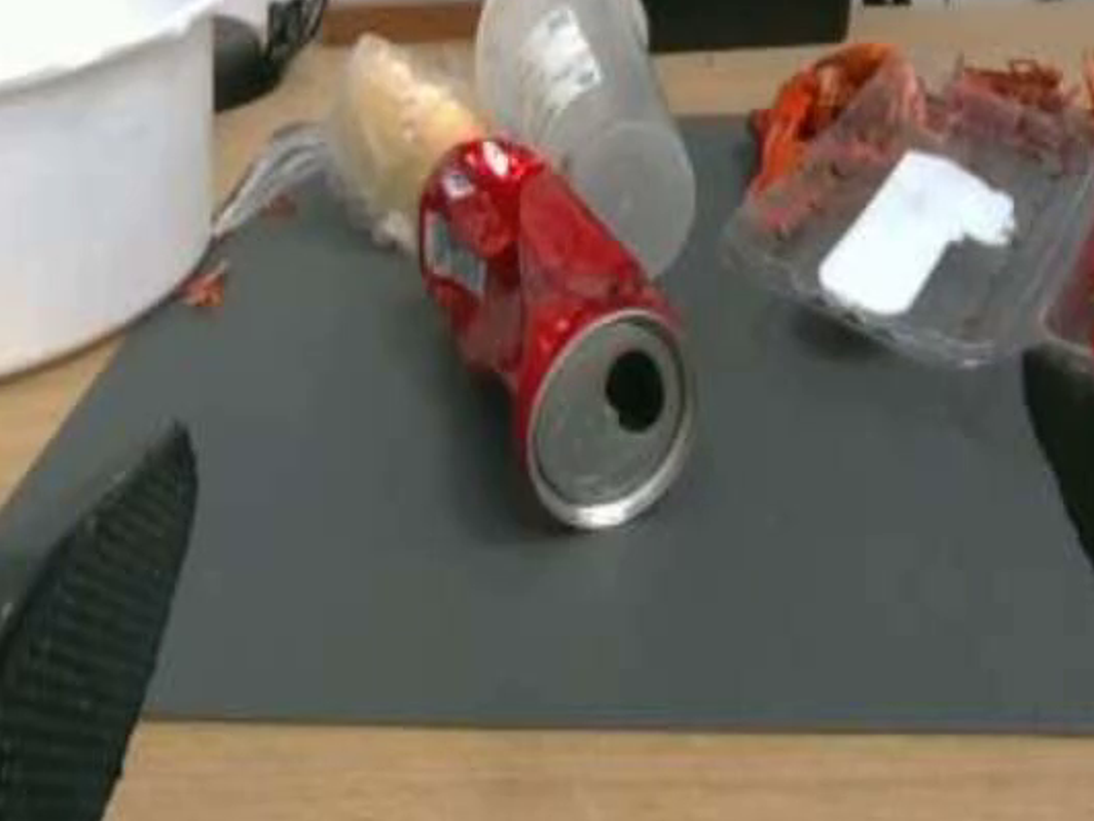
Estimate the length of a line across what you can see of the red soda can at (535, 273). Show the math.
Physical size ≈ 13.5 cm
Edges: (466, 142), (656, 500)
Size in the image = √((656 − 466)² + (500 − 142)²) = 405 px
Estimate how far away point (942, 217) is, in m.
0.41
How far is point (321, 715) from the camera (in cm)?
24.3
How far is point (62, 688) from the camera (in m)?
0.09
